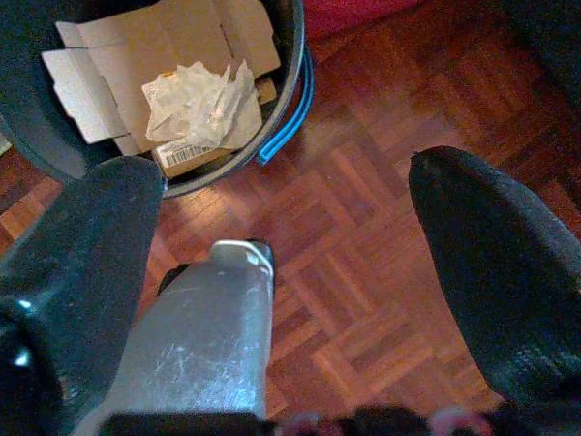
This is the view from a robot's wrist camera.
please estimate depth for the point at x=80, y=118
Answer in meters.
About 0.426 m
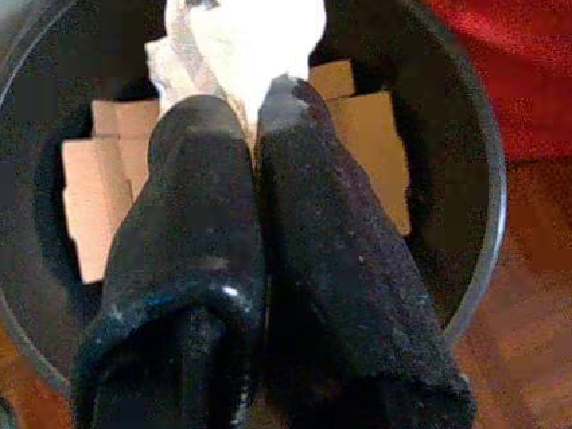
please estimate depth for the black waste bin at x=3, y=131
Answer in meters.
About 0.276 m
